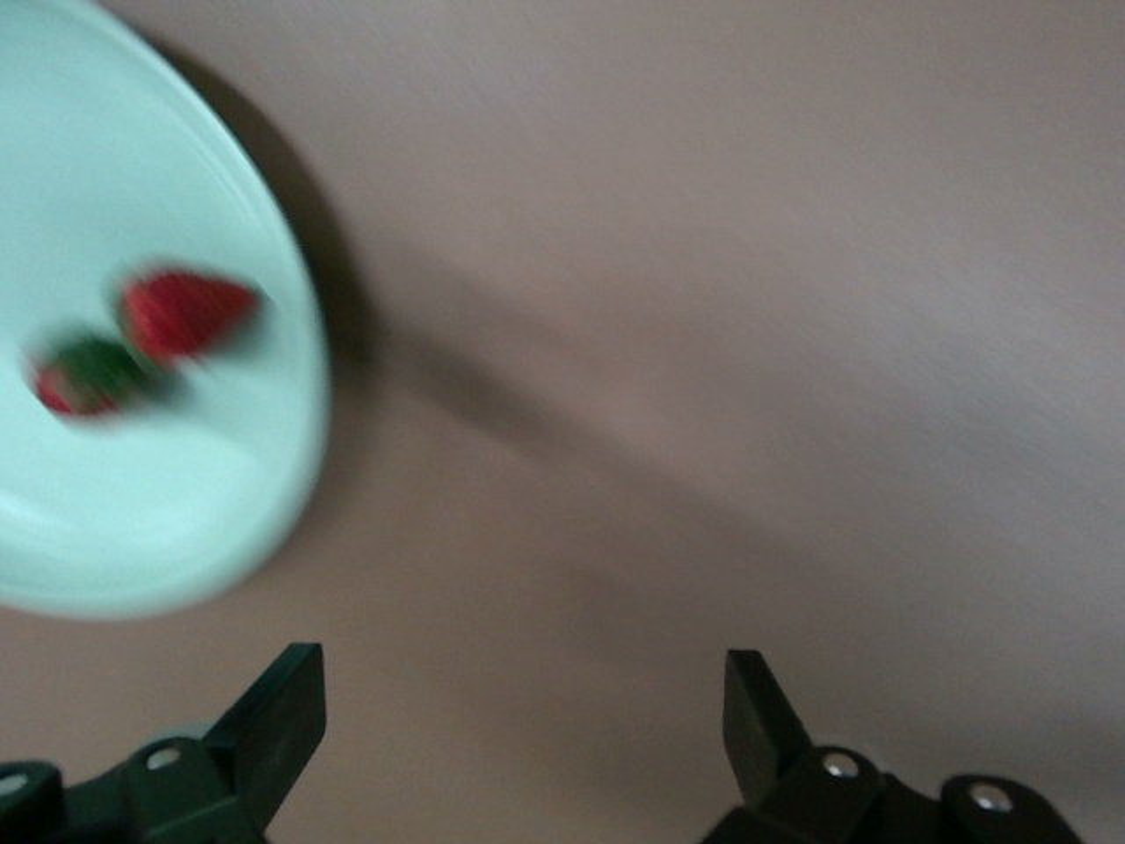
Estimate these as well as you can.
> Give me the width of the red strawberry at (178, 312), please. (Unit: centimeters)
Something like 3.3 cm.
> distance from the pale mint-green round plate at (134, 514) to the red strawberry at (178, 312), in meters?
They're about 0.095 m apart.
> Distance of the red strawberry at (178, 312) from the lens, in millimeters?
Depth: 194 mm.
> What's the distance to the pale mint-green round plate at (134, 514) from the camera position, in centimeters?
About 24.6 cm.
